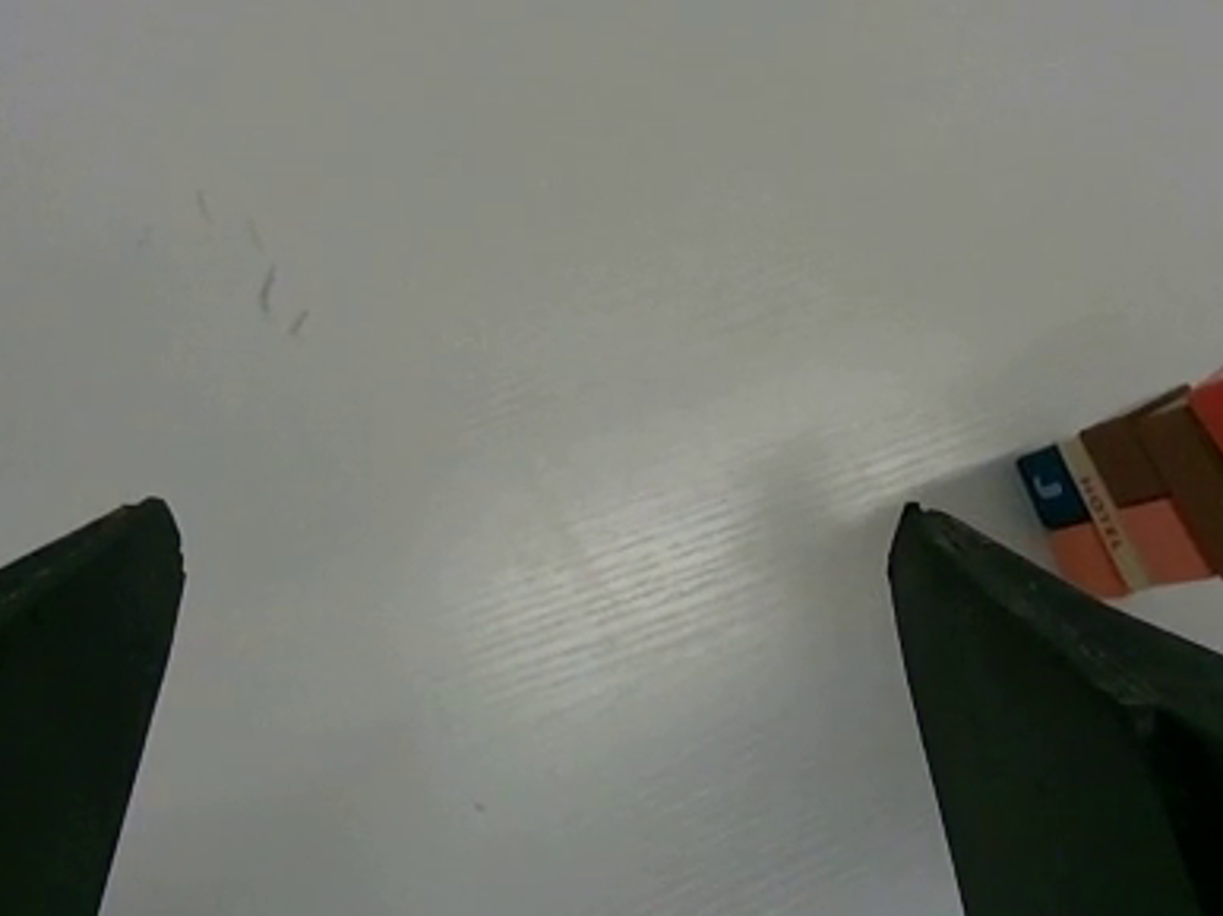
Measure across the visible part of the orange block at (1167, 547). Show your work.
Real span ≈ 2.9 cm
Edges: (1144, 505), (1185, 580)
Span in pixels = √((1185 - 1144)² + (580 - 505)²) = 85 px
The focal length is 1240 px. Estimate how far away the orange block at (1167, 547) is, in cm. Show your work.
Depth = focal length × real span / span in pixels = 1240 × 2.9 / 85 = 42.3 cm
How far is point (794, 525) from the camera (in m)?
0.463
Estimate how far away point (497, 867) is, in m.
0.412
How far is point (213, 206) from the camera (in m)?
0.453
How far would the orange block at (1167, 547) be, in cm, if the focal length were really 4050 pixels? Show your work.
Depth = focal length × real span / span in pixels = 4050 × 2.9 / 85 = 138.2 cm
